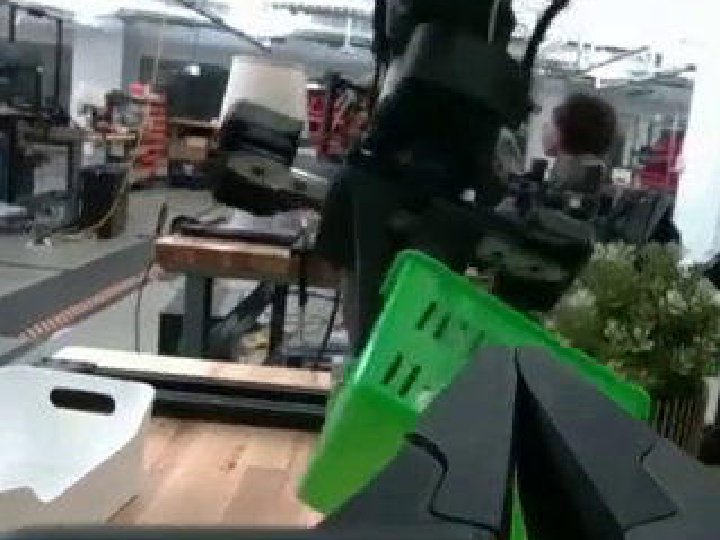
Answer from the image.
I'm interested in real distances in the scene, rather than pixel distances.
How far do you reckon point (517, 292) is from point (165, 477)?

Roughly 41.8 cm

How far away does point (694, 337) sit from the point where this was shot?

Roughly 55.7 cm

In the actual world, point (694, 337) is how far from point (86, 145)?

Roughly 533.3 cm

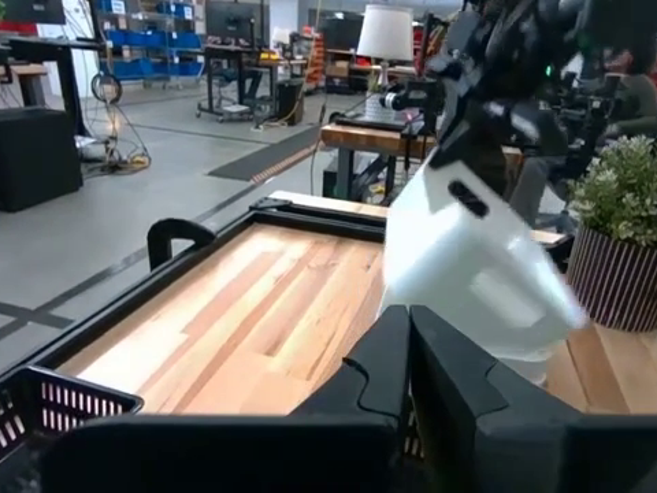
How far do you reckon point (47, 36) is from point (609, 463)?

Roughly 450.6 cm

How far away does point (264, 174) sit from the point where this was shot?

Roughly 385.6 cm

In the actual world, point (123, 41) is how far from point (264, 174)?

Roughly 240.7 cm

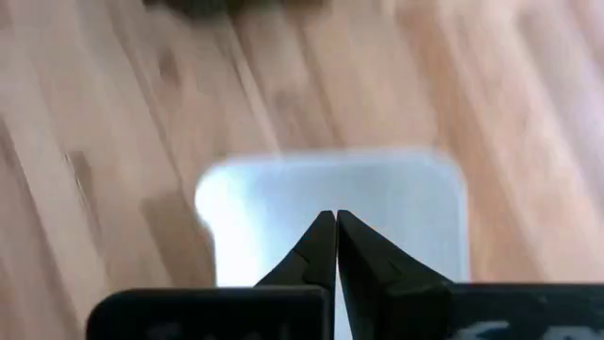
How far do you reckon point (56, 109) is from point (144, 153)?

Roughly 9.3 cm

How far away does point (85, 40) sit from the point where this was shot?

Roughly 27.3 cm

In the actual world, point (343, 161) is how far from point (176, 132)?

Roughly 14.7 cm

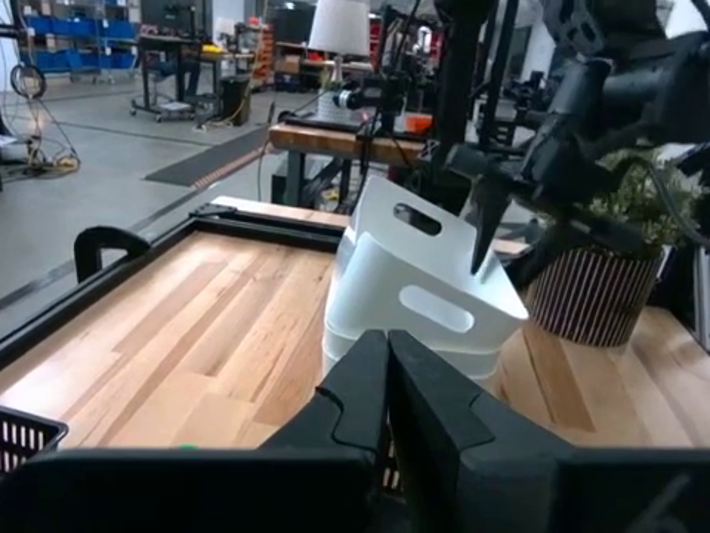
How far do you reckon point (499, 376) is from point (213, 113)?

Roughly 535.4 cm

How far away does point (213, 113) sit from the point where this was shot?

Roughly 524.8 cm

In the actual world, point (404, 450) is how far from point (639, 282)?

Roughly 54.5 cm

